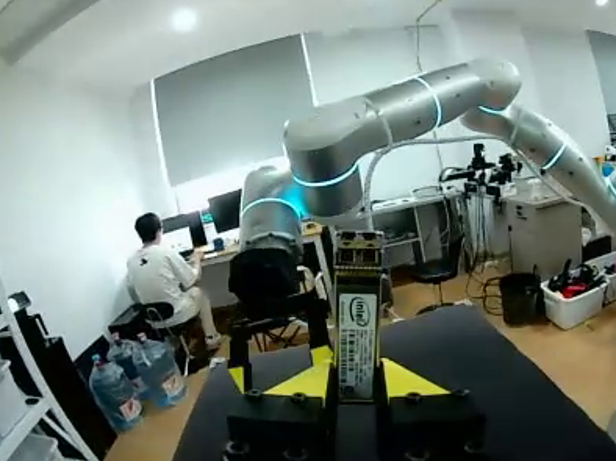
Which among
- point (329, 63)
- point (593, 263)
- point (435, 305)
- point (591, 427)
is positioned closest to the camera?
point (591, 427)

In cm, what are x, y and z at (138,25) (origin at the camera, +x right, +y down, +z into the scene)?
(-133.1, -151.2, 187.7)

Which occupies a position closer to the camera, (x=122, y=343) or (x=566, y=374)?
(x=566, y=374)

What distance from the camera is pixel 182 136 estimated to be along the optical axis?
10.304 feet

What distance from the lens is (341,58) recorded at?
2.951 metres

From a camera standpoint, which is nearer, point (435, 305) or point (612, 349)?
point (612, 349)

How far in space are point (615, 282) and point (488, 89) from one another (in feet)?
6.200

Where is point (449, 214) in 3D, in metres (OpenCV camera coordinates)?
(1.185, -0.137, 2.589)

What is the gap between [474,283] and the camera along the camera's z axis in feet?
8.003

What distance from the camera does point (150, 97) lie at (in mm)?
3087

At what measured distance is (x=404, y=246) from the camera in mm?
3015

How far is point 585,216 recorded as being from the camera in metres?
1.717

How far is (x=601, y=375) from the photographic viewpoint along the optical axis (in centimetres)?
95.9

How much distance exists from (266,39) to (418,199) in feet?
6.999

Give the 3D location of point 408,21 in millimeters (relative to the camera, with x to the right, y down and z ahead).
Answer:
(954, -2172, 2771)

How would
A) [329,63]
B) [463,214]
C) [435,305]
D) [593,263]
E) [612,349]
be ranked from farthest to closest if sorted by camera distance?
1. [329,63]
2. [463,214]
3. [435,305]
4. [593,263]
5. [612,349]

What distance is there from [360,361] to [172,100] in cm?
359.4

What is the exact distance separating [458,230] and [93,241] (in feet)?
10.254

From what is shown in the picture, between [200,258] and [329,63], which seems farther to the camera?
[329,63]

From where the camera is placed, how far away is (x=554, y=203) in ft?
5.158

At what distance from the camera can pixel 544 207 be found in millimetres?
1587

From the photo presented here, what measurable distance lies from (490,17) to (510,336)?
302.1cm

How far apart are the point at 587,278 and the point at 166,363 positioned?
268.7cm
